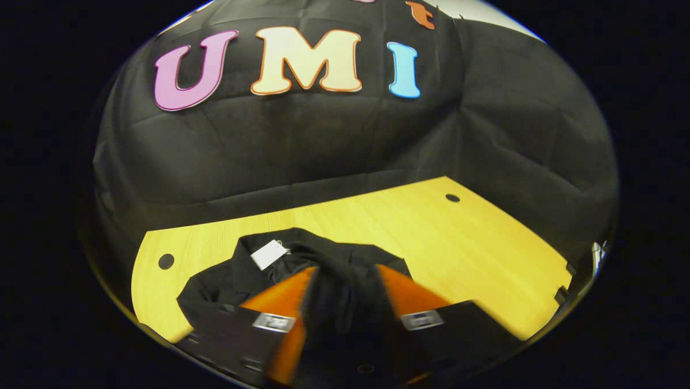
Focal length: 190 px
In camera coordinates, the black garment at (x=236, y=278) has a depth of 23 cm.
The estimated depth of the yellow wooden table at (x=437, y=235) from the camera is 36 cm.
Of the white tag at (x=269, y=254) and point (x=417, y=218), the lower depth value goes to the white tag at (x=269, y=254).
